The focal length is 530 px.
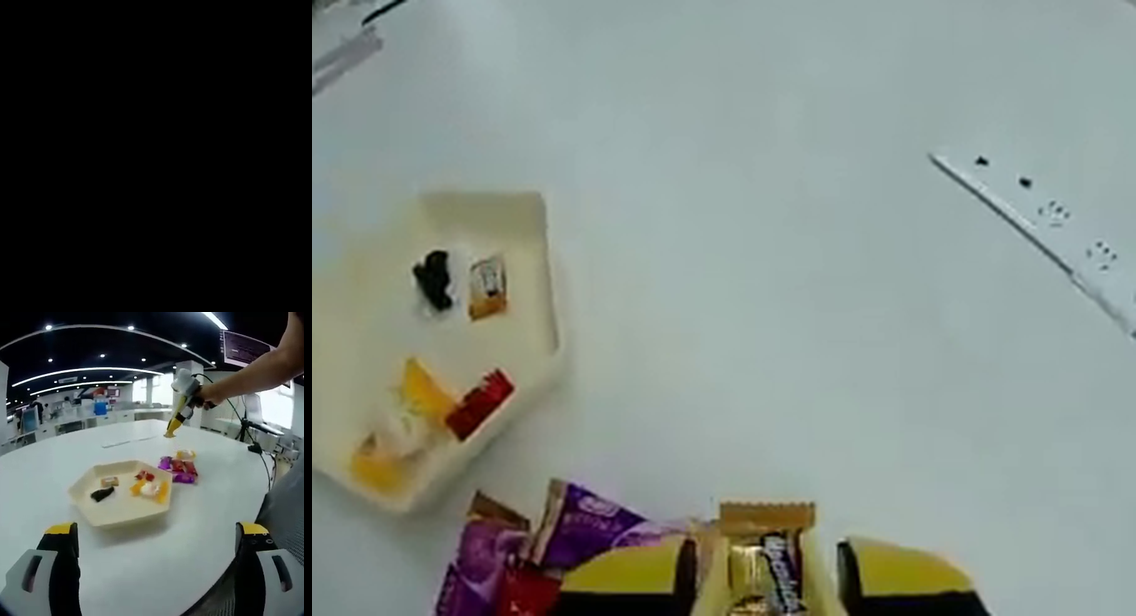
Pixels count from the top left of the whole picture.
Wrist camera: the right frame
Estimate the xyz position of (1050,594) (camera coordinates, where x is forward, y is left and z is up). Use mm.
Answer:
(173, -141, -129)

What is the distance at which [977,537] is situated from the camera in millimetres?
195

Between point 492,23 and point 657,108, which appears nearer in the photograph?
point 657,108

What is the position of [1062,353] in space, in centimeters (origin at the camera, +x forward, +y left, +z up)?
(23.7, -18.0, -2.5)

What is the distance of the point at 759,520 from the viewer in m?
0.12

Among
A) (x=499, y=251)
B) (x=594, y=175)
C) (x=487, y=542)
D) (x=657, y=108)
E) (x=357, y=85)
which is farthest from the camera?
(x=357, y=85)

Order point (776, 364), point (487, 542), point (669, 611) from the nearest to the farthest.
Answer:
point (669, 611) < point (487, 542) < point (776, 364)

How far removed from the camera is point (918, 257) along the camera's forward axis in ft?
0.93

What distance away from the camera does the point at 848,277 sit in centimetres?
28.0

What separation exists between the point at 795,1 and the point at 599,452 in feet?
1.61

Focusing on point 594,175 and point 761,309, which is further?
point 594,175

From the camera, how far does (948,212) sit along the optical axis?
0.30 m

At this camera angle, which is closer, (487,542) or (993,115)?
(487,542)

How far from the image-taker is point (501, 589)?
19.4cm

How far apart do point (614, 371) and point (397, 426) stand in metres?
0.12

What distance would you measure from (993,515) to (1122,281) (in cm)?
17.8

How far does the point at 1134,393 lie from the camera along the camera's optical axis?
0.22 meters

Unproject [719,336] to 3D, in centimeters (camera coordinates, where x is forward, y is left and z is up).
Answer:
(26.9, 0.3, -1.5)

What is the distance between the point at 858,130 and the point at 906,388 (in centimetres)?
20.2

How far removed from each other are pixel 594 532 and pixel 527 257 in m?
0.17

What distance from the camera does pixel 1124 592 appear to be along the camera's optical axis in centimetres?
16.3

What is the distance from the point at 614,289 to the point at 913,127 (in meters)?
0.24

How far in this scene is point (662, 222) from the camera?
31.9 centimetres
